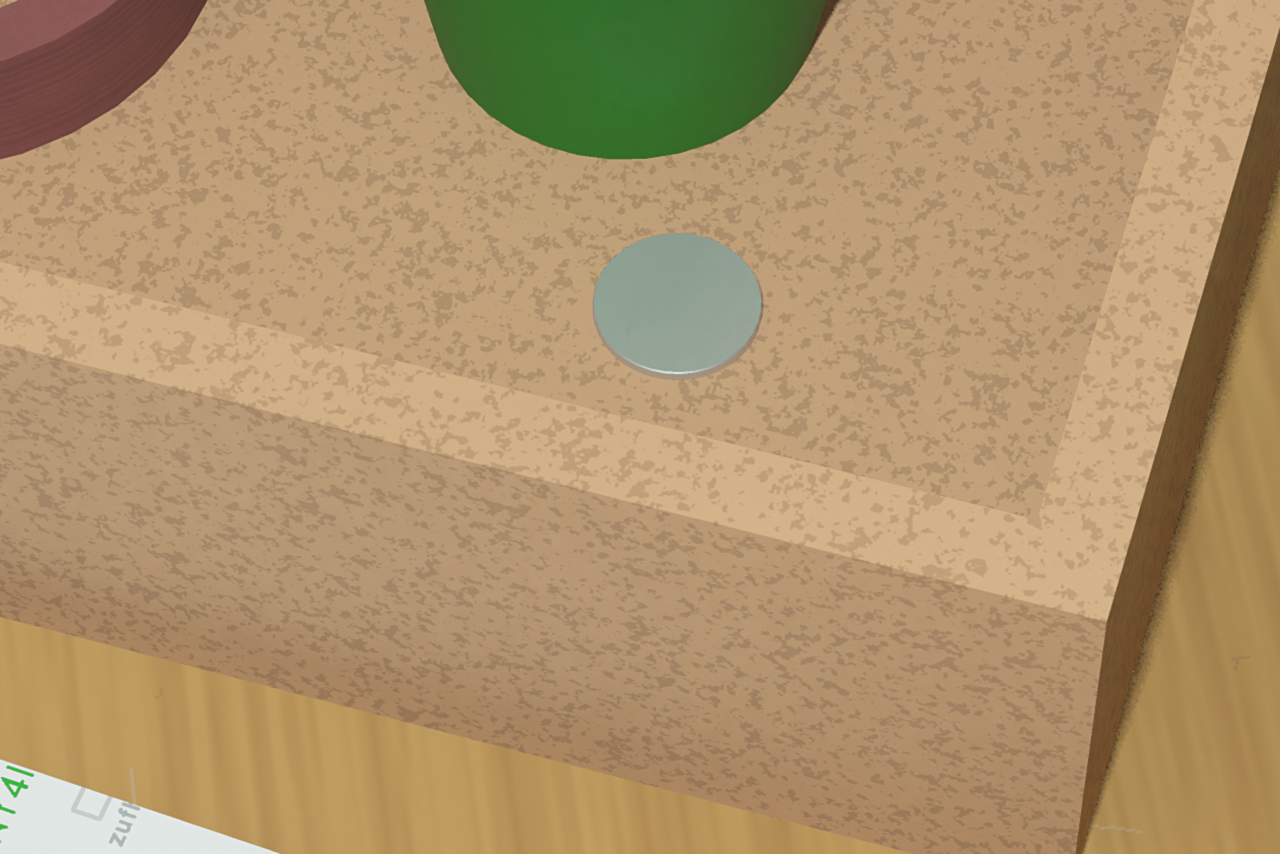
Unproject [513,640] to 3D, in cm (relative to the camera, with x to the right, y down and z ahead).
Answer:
(-1.7, 2.9, 74.4)

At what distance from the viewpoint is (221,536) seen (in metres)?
0.74

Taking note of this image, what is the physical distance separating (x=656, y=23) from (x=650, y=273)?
44mm

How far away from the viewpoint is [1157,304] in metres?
0.72

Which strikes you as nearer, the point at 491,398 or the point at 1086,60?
the point at 491,398

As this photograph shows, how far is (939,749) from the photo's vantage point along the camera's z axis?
2.409 feet

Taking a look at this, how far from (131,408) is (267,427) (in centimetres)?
2.0

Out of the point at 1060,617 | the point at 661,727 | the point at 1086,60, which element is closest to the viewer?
the point at 1060,617

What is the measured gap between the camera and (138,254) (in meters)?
0.81

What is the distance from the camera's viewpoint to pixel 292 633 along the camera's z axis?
76.1 cm

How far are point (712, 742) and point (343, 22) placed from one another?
0.15m

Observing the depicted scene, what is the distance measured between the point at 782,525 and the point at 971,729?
0.149 ft

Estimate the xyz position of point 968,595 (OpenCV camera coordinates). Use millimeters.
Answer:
(42, 22, 699)

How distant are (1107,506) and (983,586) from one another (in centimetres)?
2.0

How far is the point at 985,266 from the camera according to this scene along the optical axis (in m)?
0.81

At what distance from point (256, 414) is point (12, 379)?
35 millimetres

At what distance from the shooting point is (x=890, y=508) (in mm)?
703

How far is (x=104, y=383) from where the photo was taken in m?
0.72

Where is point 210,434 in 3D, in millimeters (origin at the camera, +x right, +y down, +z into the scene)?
(-57, 1, 721)

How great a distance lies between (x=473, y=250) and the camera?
2.666ft

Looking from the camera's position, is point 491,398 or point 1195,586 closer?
point 491,398

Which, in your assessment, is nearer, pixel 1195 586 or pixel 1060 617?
pixel 1060 617

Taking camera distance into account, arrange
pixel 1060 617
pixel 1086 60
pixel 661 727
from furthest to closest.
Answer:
pixel 1086 60
pixel 661 727
pixel 1060 617
